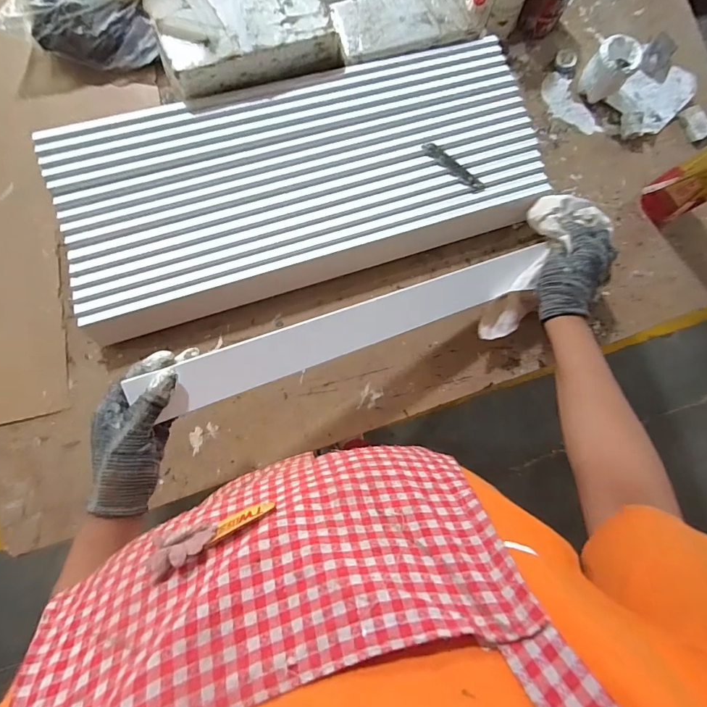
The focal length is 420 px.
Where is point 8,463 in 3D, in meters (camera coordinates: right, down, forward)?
(-0.432, 0.138, 0.521)

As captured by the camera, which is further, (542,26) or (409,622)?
(542,26)

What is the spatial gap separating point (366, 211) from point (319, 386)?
10.14 inches

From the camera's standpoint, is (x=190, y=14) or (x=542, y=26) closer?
(x=190, y=14)

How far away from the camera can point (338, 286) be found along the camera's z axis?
60.7cm

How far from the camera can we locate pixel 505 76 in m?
0.62

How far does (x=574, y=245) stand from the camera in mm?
540

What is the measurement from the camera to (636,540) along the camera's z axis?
0.30 metres

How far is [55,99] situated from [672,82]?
962 millimetres

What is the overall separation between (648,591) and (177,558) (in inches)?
10.53

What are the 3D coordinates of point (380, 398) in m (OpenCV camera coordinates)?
(0.038, 0.062, 0.582)

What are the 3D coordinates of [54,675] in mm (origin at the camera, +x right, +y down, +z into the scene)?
(-131, 141, 183)

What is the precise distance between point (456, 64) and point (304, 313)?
0.43 m

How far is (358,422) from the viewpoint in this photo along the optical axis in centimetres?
57.5

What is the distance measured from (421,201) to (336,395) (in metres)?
0.30

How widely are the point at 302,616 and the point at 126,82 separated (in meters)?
0.73

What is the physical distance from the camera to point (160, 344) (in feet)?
1.86

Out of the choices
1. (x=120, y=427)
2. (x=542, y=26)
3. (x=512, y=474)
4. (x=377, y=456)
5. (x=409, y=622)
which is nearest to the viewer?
(x=409, y=622)

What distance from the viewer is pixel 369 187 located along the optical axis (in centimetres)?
59.3

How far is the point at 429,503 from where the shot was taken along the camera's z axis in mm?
226

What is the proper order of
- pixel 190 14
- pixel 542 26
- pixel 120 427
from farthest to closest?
1. pixel 542 26
2. pixel 190 14
3. pixel 120 427

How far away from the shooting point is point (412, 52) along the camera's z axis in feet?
1.97

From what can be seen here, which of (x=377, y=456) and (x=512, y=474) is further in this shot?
(x=512, y=474)
